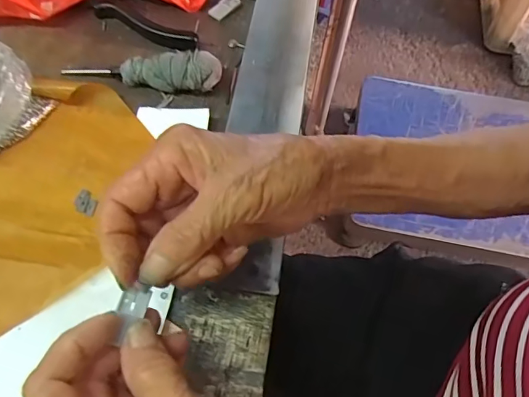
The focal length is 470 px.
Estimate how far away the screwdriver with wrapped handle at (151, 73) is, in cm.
35.5
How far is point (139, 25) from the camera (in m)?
0.380
